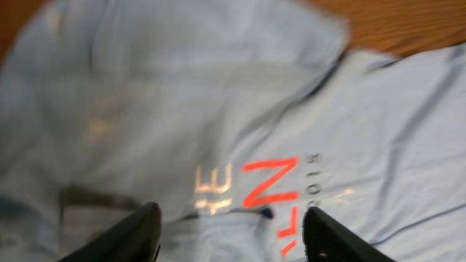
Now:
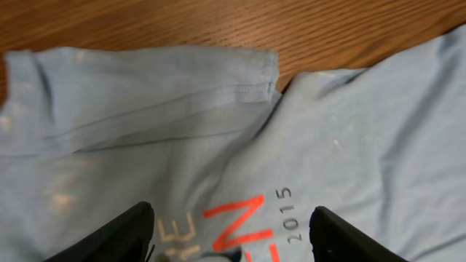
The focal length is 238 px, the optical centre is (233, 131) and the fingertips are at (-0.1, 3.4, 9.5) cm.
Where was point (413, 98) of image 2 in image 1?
[424, 95]
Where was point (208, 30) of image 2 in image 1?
out of view
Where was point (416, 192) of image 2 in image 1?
[409, 175]
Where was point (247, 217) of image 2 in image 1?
[279, 177]
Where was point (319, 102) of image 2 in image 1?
[361, 79]
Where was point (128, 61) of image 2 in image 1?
out of view
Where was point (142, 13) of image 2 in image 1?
out of view
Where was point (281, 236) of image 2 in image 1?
[303, 200]
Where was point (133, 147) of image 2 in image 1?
[189, 85]
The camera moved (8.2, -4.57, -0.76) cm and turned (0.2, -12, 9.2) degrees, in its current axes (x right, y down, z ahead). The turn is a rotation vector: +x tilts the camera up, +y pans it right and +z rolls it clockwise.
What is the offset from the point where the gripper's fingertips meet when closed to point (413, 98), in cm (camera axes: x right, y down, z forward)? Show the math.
Same point in image 1: (424, 95)
Lens distortion: small
With the camera's turn undone = (424, 95) rotated by (-0.2, 12, -9.2) degrees = (513, 46)
Shift in x = 513 - 413 = 100 px
Pixels from centre = 513 - 233 = 280 px
Depth = (focal length × move right - pixels from centre × move ahead) / shift = (238 × 8.2 - 280 × (-0.76)) / 100 = (1951.6 - (-212.8)) / 100 = 2164.4 / 100 = 21.6 cm
Right of the camera ≈ 16.6 cm
Down from the camera ≈ -3.0 cm
Offset = (right, down, depth) - fingertips = (16.6, -3.0, 21.6) - (-0.1, 3.4, 9.5) = (16.7, -6.4, 12.1) cm
If I closed now, would that point be between the fingertips? no
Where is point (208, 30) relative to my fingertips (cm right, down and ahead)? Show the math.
Same point in image 1: out of view, so can't triangulate
Depth by eye ≈ 18.4 cm
Right of the camera = (x - centre x) × depth / focal length = (208 - 233) × 18.4 / 238 = -1.9 cm
Down from the camera = (y - centre y) × depth / focal length = (30 - 131) × 18.4 / 238 = -7.8 cm
Offset = (right, down, depth) - fingertips = (-1.9, -7.8, 18.4) - (-0.1, 3.4, 9.5) = (-1.8, -11.2, 8.9) cm
If I closed now, would that point be between the fingertips? no
